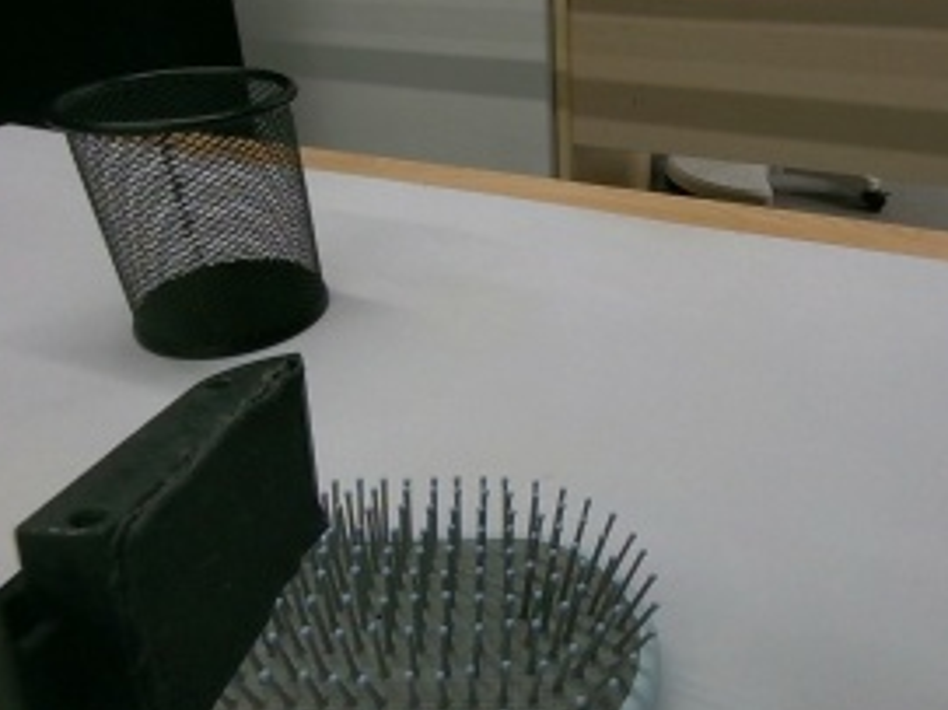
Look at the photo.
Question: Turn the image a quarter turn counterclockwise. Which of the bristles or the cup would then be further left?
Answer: The cup

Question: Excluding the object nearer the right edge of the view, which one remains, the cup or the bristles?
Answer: The cup

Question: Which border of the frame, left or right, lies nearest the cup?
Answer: Left

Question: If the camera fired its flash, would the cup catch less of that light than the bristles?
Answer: Yes

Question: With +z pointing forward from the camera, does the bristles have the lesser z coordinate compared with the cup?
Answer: Yes

